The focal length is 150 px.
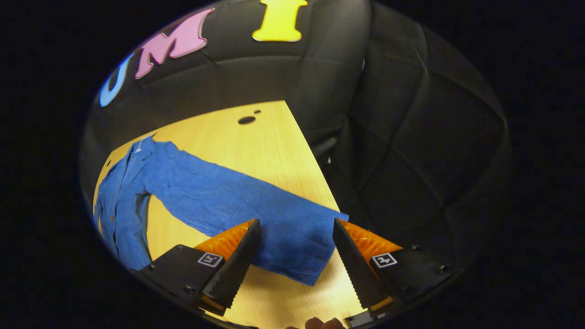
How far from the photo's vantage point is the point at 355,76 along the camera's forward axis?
0.446 metres

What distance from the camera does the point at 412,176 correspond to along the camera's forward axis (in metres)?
0.368

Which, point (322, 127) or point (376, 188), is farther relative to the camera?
point (322, 127)

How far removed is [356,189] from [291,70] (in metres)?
0.636

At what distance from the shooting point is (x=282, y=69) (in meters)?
0.398

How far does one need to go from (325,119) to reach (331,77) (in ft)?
0.710

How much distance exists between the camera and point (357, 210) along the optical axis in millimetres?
655

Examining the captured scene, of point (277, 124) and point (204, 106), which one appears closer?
point (277, 124)

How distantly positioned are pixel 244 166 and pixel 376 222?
0.603 meters

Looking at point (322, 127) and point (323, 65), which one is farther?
point (322, 127)

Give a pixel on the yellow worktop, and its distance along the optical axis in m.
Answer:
[256, 146], 0.289 m

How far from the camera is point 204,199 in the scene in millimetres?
185

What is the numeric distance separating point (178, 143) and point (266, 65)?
397 mm

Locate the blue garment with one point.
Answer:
(132,192)

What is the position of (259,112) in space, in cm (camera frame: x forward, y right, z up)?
(43.3, -11.3, 20.6)

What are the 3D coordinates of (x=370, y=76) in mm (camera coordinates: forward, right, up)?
(394, 285, 394)

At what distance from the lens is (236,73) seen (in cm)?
37.2

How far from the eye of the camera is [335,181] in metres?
0.783

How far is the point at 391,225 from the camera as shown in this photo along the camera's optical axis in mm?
460
